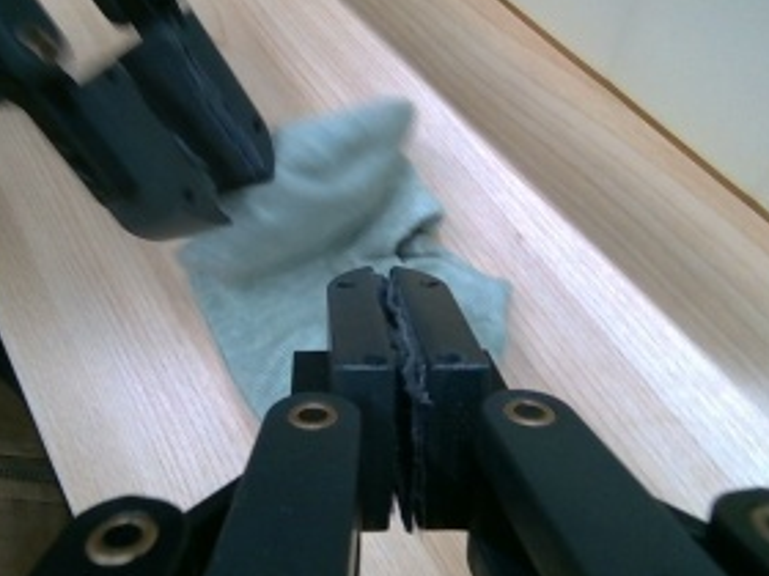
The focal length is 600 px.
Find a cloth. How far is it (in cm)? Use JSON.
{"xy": [347, 212], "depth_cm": 17.4}
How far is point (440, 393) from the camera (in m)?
0.061
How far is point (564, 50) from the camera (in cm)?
20.9
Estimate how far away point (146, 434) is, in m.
0.182
